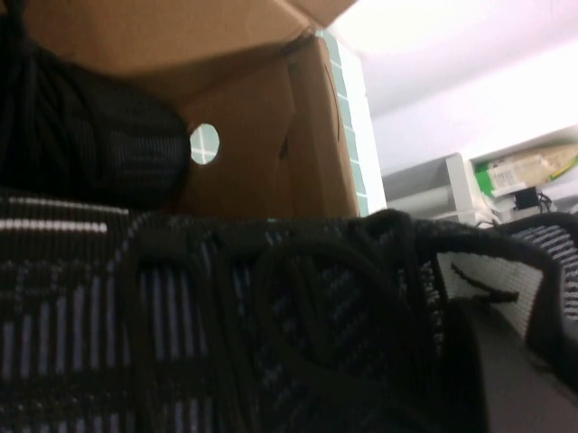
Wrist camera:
From this vantage point, how far off is the surface at 509,377?
Options: 6 centimeters | 8 centimeters
8 centimeters

How far from the surface at 495,400 is the surface at 455,308?
Options: 3 centimeters | 2 centimeters
3 centimeters

Estimate the distance between the camera and the surface at 531,361.
Options: 9 centimeters | 6 centimeters
9 centimeters

Out of the surface at 489,367 and the surface at 461,299, which is closer in?
Options: the surface at 489,367 | the surface at 461,299
the surface at 489,367

what's the real distance the surface at 504,314 to the surface at 489,367
Options: 4 centimeters | 2 centimeters | 8 centimeters
2 centimeters

Let me know the depth of the surface at 455,308.
Options: 11 centimeters | 5 centimeters
11 centimeters

